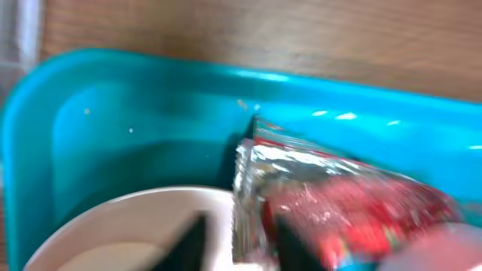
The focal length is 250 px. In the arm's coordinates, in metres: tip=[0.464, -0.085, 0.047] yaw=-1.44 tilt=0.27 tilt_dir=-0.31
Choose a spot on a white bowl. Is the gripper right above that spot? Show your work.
White bowl: pixel (146, 217)
Going straight down, the gripper lands at: (233, 190)
Gap right in the image ≈ -0.047 m
Gap up in the image ≈ -0.018 m
Image right, in the arm's axes = (cos(yaw), sin(yaw)) = (cos(-1.44), sin(-1.44)) = (0.130, -0.991)
Image up, in the arm's axes = (-sin(yaw), cos(yaw)) = (0.991, 0.130)
Move = gap right · image right + gap up · image up = -0.047 · (0.130, -0.991) + (-0.018) · (0.991, 0.130) = (-0.024, 0.044) m
Goal = tip + move = (0.464, -0.085) + (-0.024, 0.044) = (0.440, -0.041) m
Distance to move = √((-0.024)² + 0.044²) = 0.050 m
Lined up (within 0.02 m)? 0.050 ≥ 0.02, so no
